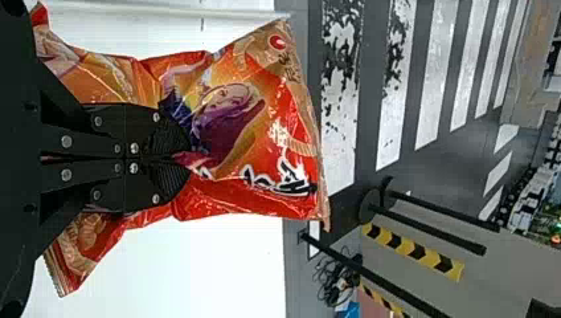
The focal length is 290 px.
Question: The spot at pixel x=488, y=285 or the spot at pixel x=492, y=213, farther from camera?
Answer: I'd go with the spot at pixel x=492, y=213.

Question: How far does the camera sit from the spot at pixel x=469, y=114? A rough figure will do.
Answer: Estimated at 13 feet.

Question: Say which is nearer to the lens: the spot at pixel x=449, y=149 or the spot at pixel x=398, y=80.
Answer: The spot at pixel x=398, y=80 is the nearer one.

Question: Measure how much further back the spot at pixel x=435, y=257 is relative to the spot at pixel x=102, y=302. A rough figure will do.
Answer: Roughly 6 feet farther from the camera.

